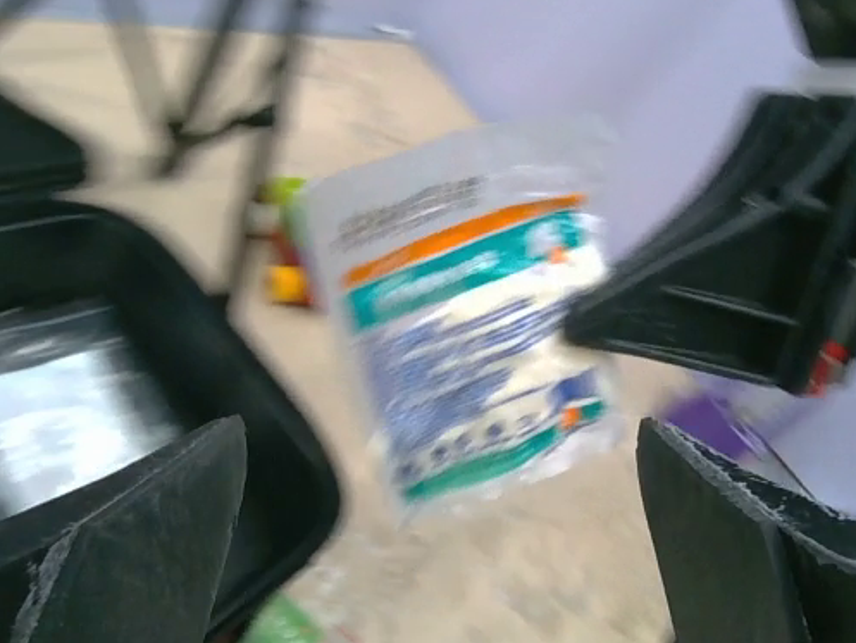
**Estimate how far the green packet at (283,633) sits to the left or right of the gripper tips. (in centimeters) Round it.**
9 cm to the left.

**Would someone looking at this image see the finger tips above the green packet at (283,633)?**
Yes.

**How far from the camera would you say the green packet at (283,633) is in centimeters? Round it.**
Roughly 36 cm.

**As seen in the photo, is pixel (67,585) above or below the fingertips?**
Below.

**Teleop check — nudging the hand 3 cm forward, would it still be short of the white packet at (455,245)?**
Yes.

